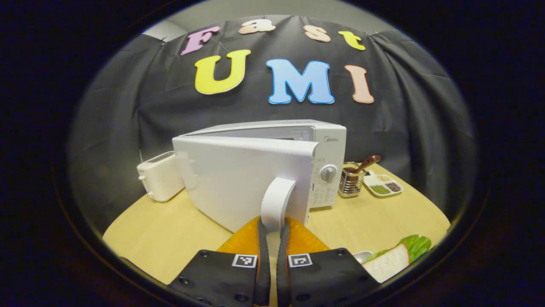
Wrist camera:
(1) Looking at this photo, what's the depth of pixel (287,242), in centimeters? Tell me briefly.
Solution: From the viewpoint of this photo, pixel (287,242) is 8.5 centimeters away.
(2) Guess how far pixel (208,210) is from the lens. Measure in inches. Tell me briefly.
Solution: Measured from the camera, pixel (208,210) is 11.2 inches away.
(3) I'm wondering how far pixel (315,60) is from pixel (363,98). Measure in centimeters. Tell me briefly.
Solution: Pixel (363,98) and pixel (315,60) are 39.3 centimeters apart.
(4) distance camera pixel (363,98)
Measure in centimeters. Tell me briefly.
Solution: Pixel (363,98) is at a depth of 63.3 centimeters.
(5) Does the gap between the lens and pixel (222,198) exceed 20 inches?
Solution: No
